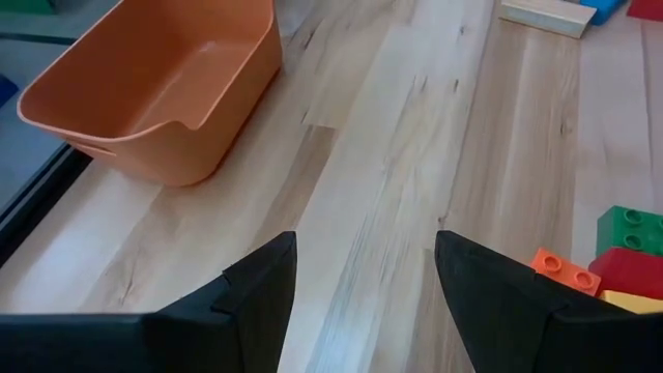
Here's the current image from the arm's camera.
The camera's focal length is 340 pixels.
the orange tub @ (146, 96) above/below tool axis (wrist cam): 2.8 cm up
range to the green block @ (629, 229) from gripper tips: 17.5 cm
the orange tub side relative to gripper (left/right): left
measured depth of the orange tub: 33.9 cm
